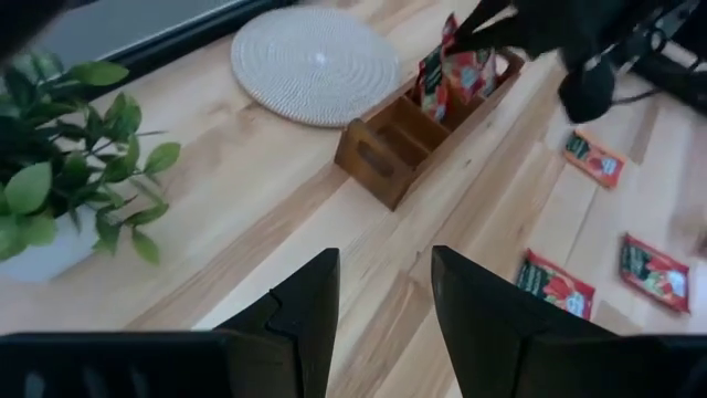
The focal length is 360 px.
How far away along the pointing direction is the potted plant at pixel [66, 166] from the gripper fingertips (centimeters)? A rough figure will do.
Approximately 10 cm.
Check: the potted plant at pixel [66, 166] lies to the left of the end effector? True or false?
True
